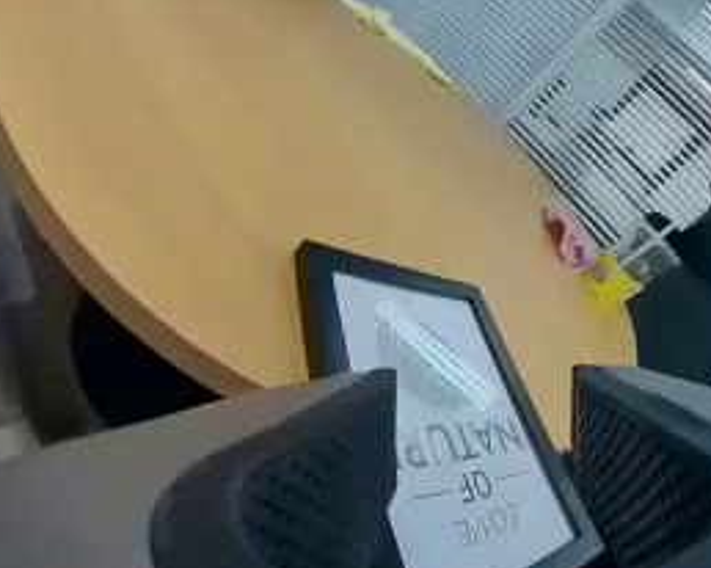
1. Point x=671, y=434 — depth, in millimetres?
59
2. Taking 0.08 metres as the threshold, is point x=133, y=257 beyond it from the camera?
Yes.
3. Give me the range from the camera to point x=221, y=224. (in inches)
9.3
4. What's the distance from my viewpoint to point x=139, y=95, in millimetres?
249
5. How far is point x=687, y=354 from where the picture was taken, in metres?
0.752
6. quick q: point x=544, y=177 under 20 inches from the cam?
No.
